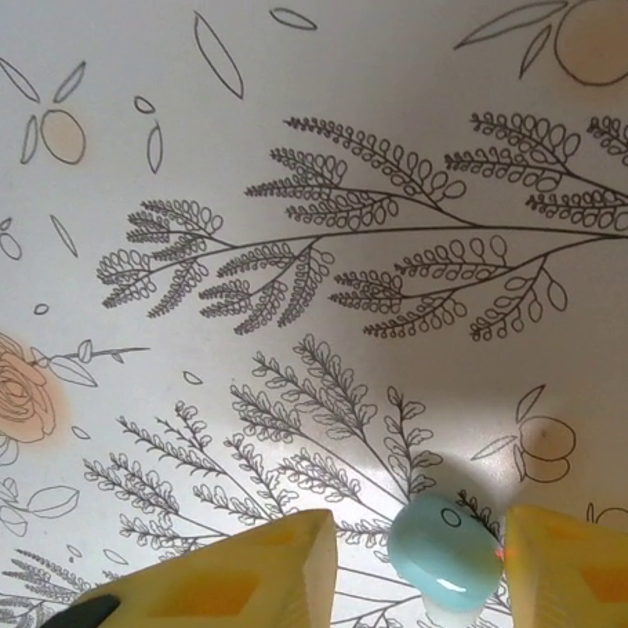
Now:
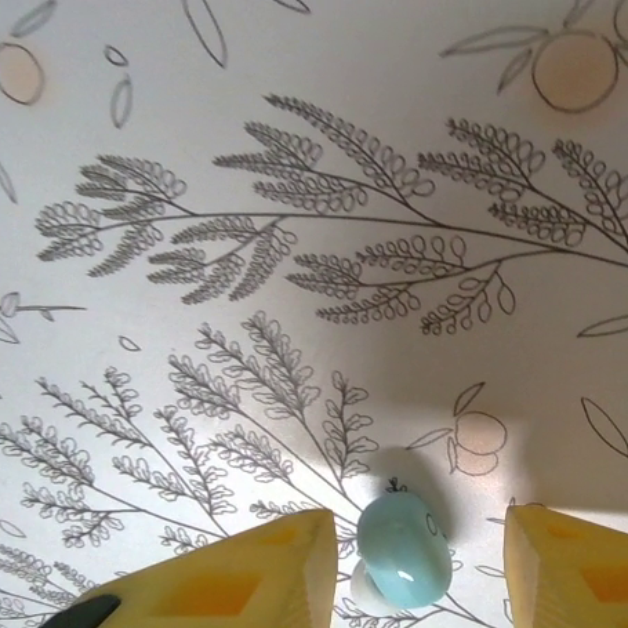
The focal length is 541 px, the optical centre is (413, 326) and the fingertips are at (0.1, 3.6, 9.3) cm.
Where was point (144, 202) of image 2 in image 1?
[187, 240]
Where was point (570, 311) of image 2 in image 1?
out of view
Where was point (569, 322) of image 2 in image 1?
out of view
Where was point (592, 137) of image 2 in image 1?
out of view
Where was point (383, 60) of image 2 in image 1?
[396, 64]
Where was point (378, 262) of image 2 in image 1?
[418, 272]
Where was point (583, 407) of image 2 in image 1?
out of view
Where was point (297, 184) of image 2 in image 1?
[327, 203]
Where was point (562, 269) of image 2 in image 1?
[614, 257]
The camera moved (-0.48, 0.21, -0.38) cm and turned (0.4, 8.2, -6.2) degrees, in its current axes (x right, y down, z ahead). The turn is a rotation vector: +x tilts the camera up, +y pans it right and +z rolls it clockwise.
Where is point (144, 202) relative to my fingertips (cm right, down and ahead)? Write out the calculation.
In image 1: (187, 240)
Lens distortion: small
With the camera's turn undone = (187, 240) rotated by (-0.4, -8.2, 6.2) degrees = (102, 208)
Parallax in x = 102 - 144 = -42 px
Pixels from centre = 102 - 413 = -311 px
Depth = (focal length * move right - pixels from centre * move ahead) / parallax = (541 * (-0.48) - (-311) * (-0.38)) / (-42) = (-259.68 - 118.18) / (-42) = -377.86 / (-42) = 9.0 cm
Right of the camera = (x - centre x) * depth / focal length = (144 - 413) * 9.0 / 541 = -4.5 cm
Down from the camera = (y - centre y) * depth / focal length = (202 - 326) * 9.0 / 541 = -2.1 cm
Offset = (right, down, depth) - fingertips = (-4.5, -2.1, 9.0) - (0.1, 3.6, 9.3) = (-4.6, -5.7, -0.3) cm
Between the fingers? no
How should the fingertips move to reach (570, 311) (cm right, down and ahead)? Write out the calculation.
In image 1: out of view, so can't triangulate
Depth by eye: about 8.7 cm
Right of the camera = (x - centre x) * depth / focal length = (570 - 413) * 8.7 / 541 = 2.5 cm
Down from the camera = (y - centre y) * depth / focal length = (311 - 326) * 8.7 / 541 = -0.2 cm
Offset = (right, down, depth) - fingertips = (2.5, -0.2, 8.7) - (0.1, 3.6, 9.3) = (2.4, -3.8, -0.6) cm
Between the fingers? no
